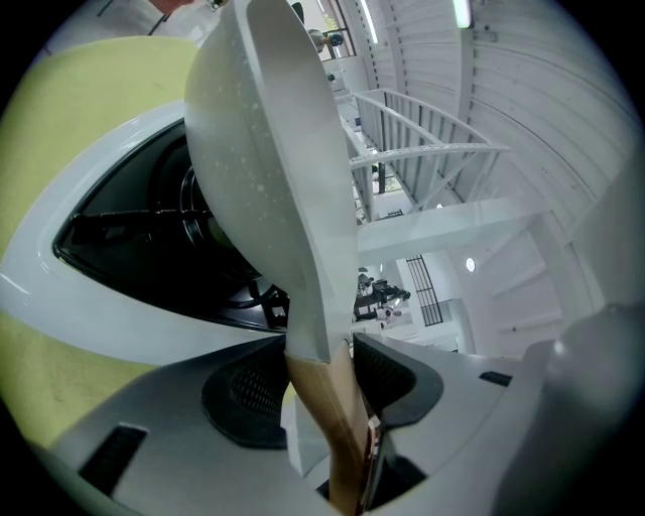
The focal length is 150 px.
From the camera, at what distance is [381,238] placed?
939 millimetres

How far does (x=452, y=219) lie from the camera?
32.62 inches

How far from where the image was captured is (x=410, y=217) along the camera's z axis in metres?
0.931

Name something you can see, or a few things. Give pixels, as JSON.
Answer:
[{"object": "handle", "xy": [329, 413]}]

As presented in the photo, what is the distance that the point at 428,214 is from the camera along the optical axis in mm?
897

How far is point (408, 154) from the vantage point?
616 millimetres

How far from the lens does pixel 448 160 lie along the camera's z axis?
96.6 cm
